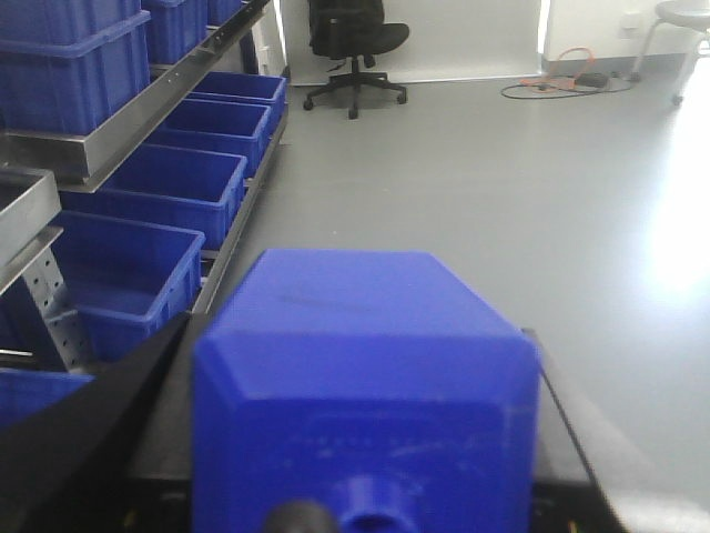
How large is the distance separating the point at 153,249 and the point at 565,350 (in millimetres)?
1119

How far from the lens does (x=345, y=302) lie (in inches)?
3.46

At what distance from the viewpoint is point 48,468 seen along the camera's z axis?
0.217 feet

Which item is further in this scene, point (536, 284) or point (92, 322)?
point (536, 284)

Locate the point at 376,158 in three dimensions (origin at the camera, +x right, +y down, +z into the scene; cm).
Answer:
(16.6, -39.9, 265.5)

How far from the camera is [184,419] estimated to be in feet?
0.298

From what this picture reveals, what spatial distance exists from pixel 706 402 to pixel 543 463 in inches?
59.10

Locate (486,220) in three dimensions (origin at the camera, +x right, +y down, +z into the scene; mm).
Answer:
(545, -76, 2073)

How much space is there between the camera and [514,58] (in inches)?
138.79

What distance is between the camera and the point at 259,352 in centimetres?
7.4

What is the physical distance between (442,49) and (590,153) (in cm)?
144.5

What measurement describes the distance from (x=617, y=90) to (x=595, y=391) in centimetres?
240.1

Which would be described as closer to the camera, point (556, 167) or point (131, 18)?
point (131, 18)

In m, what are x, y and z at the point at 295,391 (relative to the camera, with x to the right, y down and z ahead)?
(-0.006, 0.018, 0.067)

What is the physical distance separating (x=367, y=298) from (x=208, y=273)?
148.4cm

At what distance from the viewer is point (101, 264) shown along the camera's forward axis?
148.6 cm

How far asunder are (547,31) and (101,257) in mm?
3010

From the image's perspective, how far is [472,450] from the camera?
0.222 ft

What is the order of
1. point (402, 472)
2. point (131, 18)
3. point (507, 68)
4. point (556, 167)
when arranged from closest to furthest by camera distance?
point (402, 472)
point (131, 18)
point (556, 167)
point (507, 68)

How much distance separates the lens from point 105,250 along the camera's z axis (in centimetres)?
146.0

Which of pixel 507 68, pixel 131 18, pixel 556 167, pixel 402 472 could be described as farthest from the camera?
pixel 507 68

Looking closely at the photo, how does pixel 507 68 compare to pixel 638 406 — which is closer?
pixel 638 406

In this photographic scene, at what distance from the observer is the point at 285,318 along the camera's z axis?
0.082m
